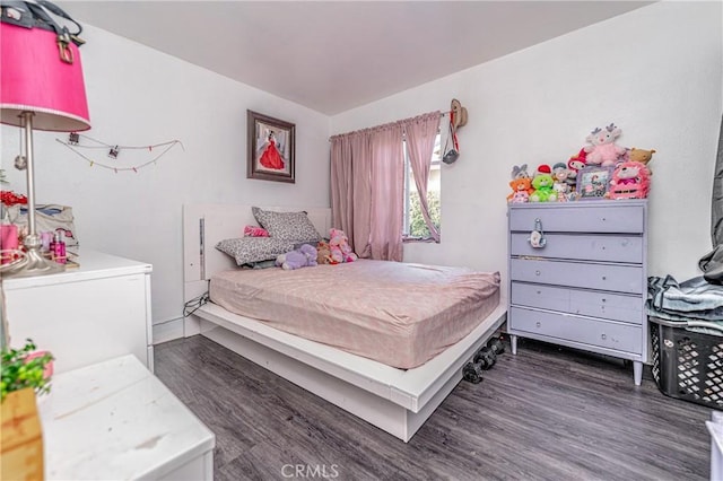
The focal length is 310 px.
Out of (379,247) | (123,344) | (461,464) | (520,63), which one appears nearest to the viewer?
(123,344)

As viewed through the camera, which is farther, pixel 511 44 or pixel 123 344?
pixel 511 44

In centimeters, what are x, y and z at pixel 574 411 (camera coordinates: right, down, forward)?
(111, 89, 161)

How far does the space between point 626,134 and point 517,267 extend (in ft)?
3.93

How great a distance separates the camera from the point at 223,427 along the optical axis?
58.6 inches

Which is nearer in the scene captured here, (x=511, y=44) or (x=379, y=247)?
(x=511, y=44)

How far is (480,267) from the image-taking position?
113 inches

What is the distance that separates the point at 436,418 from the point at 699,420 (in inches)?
51.1

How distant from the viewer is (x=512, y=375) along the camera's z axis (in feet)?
6.56

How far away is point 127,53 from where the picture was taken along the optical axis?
235 centimetres

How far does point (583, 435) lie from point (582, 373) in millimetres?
720

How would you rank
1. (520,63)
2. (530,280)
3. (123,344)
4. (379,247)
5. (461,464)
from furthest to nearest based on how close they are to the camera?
(379,247) → (520,63) → (530,280) → (461,464) → (123,344)

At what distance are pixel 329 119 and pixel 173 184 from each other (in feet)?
7.02

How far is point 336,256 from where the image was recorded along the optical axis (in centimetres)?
304

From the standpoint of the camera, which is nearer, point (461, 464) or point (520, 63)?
point (461, 464)

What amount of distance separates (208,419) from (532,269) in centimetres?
221

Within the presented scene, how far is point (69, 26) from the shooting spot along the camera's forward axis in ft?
7.21

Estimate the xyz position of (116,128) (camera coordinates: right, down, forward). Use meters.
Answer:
(-1.84, -0.85, 2.32)

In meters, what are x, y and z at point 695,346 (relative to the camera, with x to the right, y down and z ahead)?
(1.79, 0.57, 1.65)

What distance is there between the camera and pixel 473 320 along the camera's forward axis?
6.77ft

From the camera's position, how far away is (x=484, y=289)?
2.19 metres

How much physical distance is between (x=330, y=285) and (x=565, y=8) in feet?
8.06

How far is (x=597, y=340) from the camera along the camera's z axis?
1973mm
